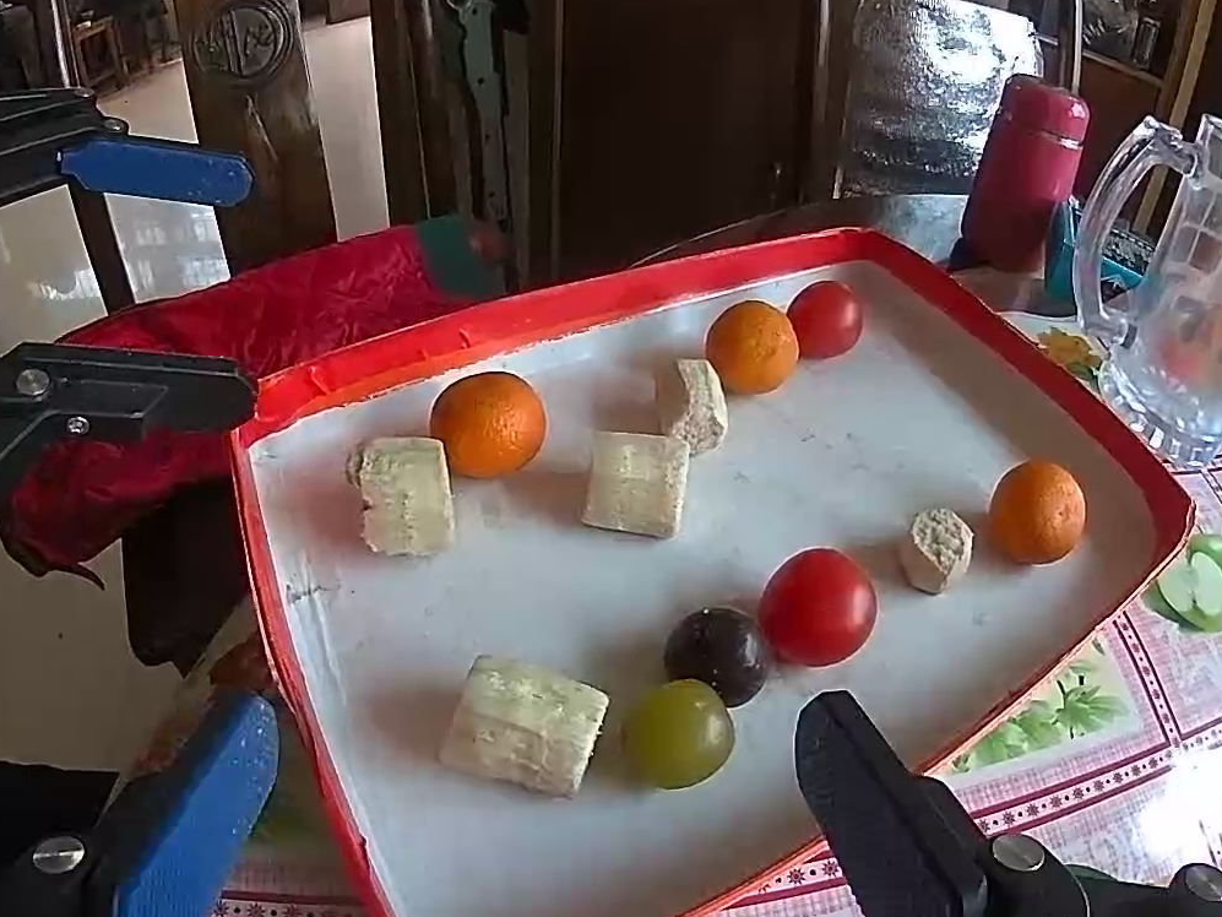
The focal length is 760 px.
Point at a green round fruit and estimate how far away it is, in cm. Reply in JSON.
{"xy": [679, 736], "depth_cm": 16.5}
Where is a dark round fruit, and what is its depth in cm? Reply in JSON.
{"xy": [720, 647], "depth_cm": 18.0}
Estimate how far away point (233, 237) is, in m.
0.699
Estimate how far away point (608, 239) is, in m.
1.280
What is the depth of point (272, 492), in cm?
24.6
